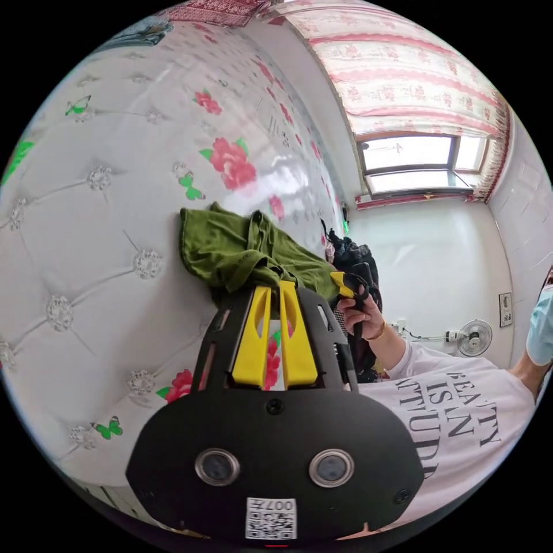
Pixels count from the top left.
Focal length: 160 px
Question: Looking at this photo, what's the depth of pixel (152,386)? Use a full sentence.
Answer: Looking through the camera, pixel (152,386) is about 13.6 centimetres away.

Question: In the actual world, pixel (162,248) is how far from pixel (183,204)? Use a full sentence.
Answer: The straight-line distance between pixel (162,248) and pixel (183,204) is 7.5 centimetres.

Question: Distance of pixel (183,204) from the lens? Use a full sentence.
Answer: Pixel (183,204) appears at a camera distance of 19.8 centimetres.

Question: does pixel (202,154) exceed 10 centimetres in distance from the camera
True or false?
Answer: true

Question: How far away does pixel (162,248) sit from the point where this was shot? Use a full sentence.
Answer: Seen from the camera, pixel (162,248) lies at a depth of 17.3 centimetres.

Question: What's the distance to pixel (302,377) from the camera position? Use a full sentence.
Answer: The camera's distance to pixel (302,377) comes out to 6.1 centimetres.

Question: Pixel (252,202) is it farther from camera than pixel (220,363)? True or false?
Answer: true

